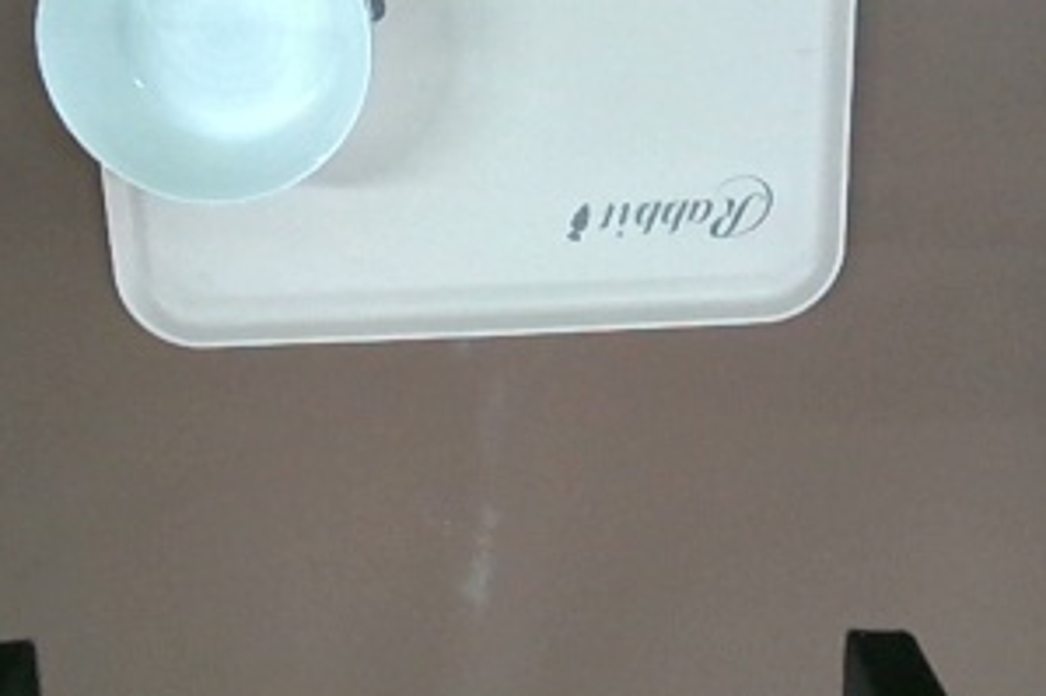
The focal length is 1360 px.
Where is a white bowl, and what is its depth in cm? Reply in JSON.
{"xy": [201, 19], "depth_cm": 52.5}
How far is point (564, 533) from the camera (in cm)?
62.2
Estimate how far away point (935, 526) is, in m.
0.632
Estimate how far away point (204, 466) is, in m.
0.602
